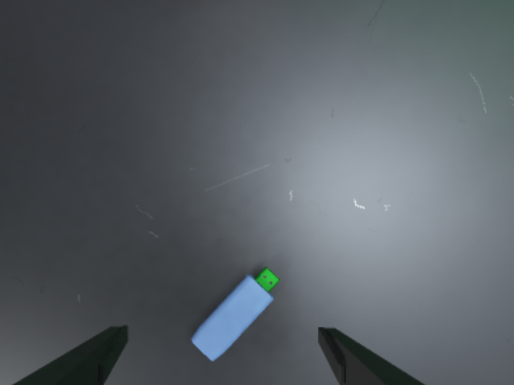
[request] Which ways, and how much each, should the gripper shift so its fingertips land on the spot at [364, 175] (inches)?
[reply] right 2.3 / up 2.1 / forward 1.2
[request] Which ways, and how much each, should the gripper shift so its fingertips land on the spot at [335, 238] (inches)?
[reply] right 1.8 / up 1.1 / forward 1.2
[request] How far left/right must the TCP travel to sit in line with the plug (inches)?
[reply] right 0.2
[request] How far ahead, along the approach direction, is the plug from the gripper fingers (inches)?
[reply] 1.0
